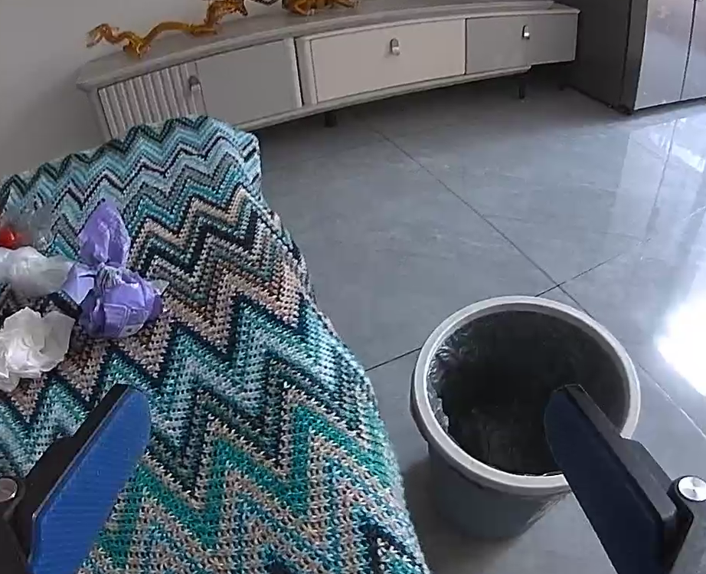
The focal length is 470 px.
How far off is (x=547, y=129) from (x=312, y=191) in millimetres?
869

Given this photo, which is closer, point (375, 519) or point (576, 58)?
point (375, 519)

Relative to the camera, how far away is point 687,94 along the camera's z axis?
1.617 meters

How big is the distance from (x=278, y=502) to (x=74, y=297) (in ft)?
0.511

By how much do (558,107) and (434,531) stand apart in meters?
1.626

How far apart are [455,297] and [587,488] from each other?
0.880 meters

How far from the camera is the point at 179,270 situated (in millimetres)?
308

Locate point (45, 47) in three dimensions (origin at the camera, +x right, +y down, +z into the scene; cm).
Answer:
(-98.8, -74.6, 112.6)

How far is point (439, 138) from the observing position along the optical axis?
4.807 ft

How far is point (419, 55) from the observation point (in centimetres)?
142.4

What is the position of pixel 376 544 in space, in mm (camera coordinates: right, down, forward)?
(10, 107, 174)

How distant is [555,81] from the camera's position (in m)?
1.831

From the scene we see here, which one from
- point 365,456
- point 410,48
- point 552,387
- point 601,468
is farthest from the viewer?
point 410,48

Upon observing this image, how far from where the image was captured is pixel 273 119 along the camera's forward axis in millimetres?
1367

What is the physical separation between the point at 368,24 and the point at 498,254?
0.824 m

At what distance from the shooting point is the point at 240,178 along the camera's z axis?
0.403m

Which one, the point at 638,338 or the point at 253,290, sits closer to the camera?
the point at 253,290

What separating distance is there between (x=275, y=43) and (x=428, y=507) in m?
1.222

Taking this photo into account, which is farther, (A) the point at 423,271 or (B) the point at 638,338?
(A) the point at 423,271

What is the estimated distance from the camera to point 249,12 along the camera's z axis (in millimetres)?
1323

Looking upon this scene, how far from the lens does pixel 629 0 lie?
1.290m

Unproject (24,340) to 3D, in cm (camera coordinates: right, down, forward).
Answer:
(-19.7, 3.6, 23.3)

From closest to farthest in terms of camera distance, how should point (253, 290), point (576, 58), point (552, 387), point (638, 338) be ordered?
point (253, 290)
point (552, 387)
point (638, 338)
point (576, 58)
